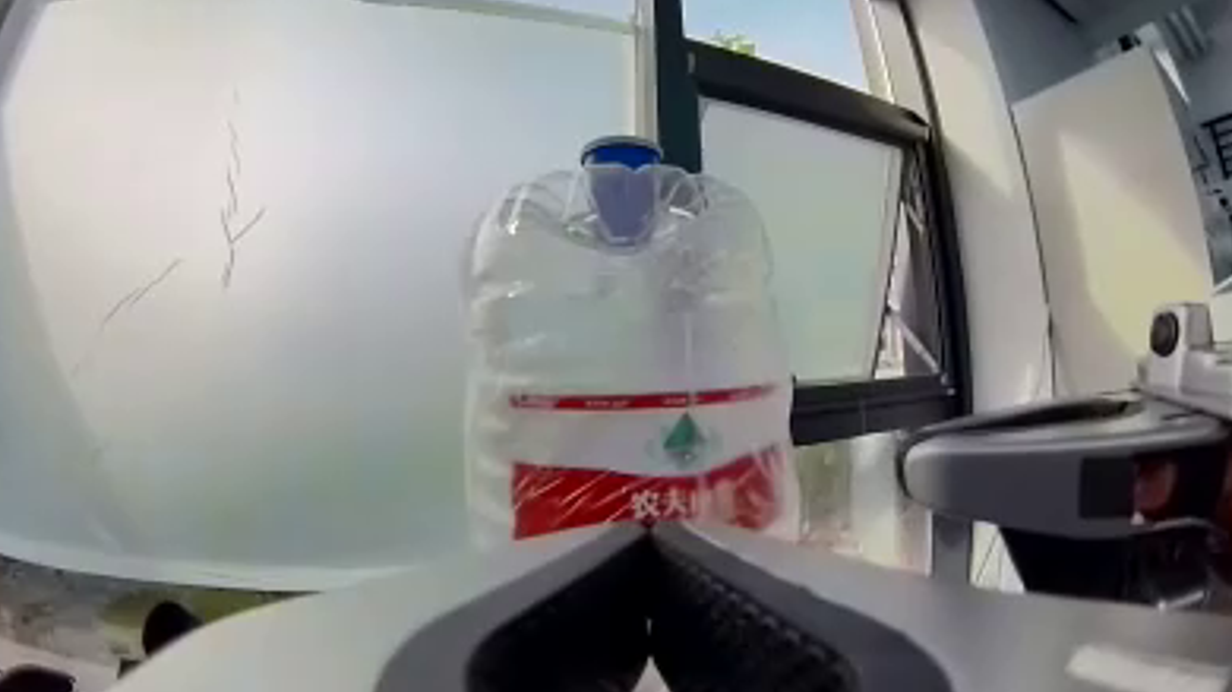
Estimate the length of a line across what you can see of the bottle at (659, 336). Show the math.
True size ≈ 21.1 cm
Opposite edges: (473, 343), (779, 333)
Size in the image = √((779 − 473)² + (343 − 333)²) = 306 px
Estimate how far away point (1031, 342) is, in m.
1.087
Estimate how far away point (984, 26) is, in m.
1.196
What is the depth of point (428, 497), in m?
0.808
